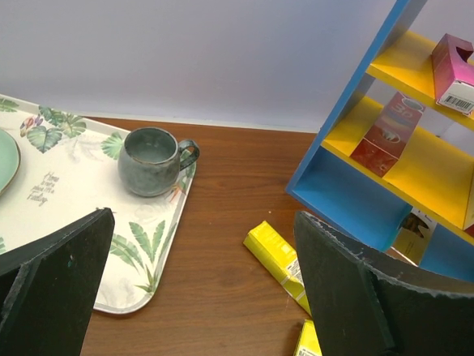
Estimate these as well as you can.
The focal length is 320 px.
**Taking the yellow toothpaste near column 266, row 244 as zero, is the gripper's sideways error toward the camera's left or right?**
Left.

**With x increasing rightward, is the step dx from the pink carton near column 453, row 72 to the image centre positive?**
No.

